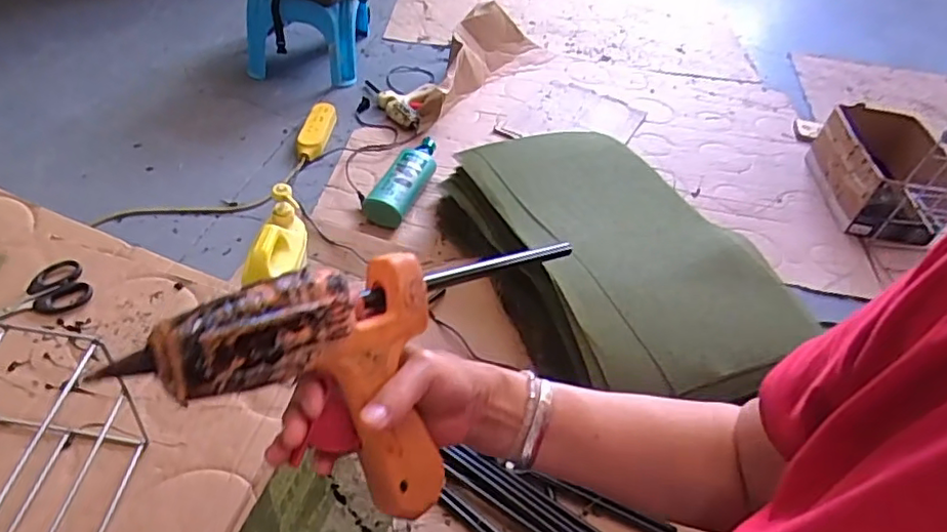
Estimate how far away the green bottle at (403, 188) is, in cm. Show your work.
Edges: (435, 141), (370, 223)
True size ≈ 21.9 cm
Size in the image = √((435 - 370)² + (223 - 141)²) = 105 px
Focal length ≈ 610 px
Distance from the camera = focal length × true size / size in the image = 610 × 21.9 / 105 = 127.2 cm
